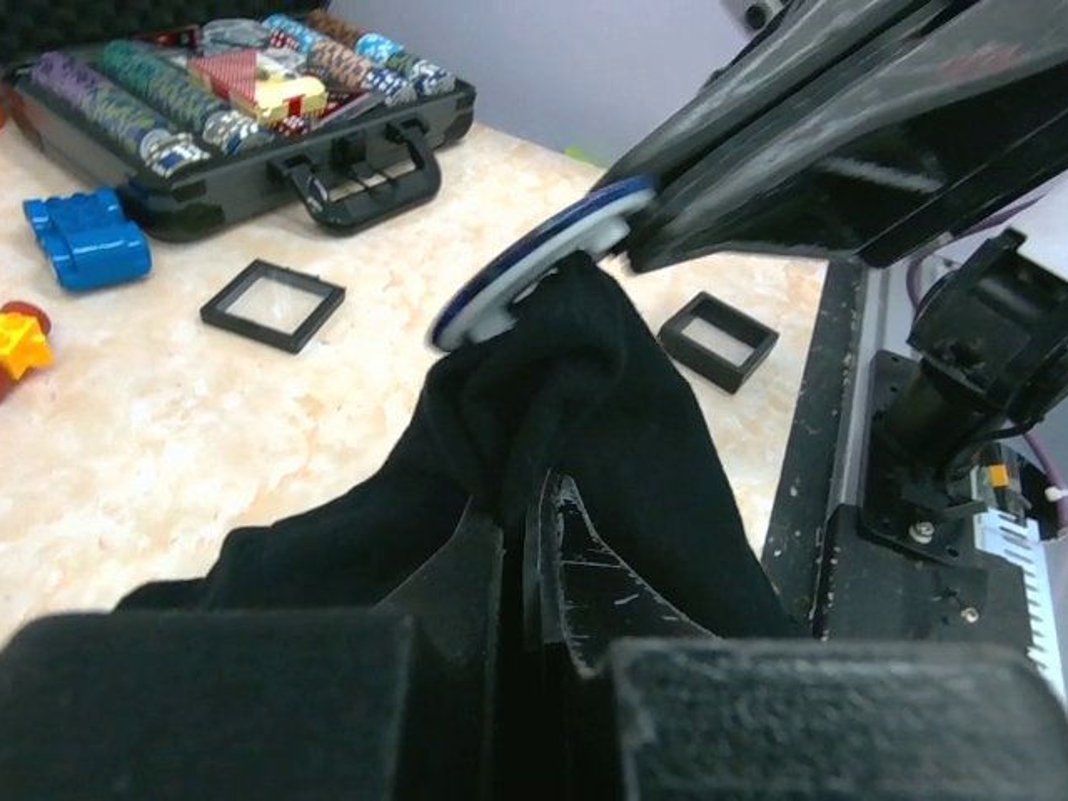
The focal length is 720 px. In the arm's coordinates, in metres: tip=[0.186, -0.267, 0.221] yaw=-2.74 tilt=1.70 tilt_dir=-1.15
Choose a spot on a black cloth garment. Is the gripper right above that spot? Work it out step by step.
Black cloth garment: pixel (563, 399)
Going straight down, the gripper lands at: (529, 494)
Error right in the image ≈ 0.001 m
Error up in the image ≈ -0.007 m, ignoring height (the point only appears above the landing spot because of the viewpoint)
Image right, in the arm's axes = (cos(yaw), sin(yaw)) = (cos(-2.74), sin(-2.74)) = (-0.920, -0.391)
Image up, in the arm's axes = (-sin(yaw), cos(yaw)) = (0.391, -0.920)
Move = error right × image right + error up × image up = 0.001 × (-0.920, -0.391) + (-0.007) × (0.391, -0.920) = (-0.004, 0.006) m
New position = tip + move = (0.186, -0.267) + (-0.004, 0.006) = (0.182, -0.261) m
Length of the move = √((-0.004)² + 0.006²) = 0.007 m
Lined up (within 0.02 m)? 0.007 < 0.02, so yes
